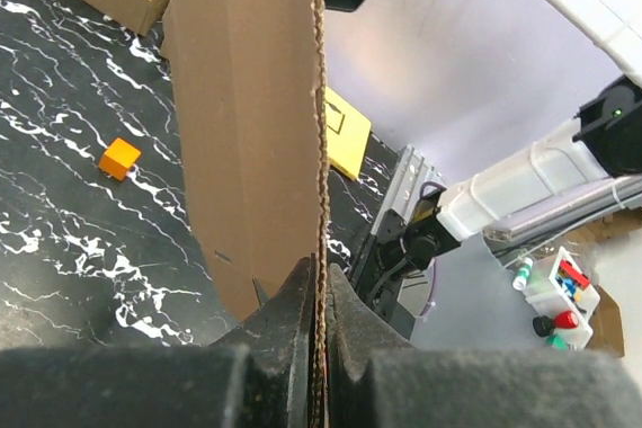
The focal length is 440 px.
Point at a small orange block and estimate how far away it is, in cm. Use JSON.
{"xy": [119, 158], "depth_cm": 47.2}
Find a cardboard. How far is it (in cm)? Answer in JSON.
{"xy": [607, 340], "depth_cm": 91.4}
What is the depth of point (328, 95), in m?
0.780
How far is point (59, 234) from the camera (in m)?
0.429
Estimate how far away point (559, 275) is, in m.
0.882
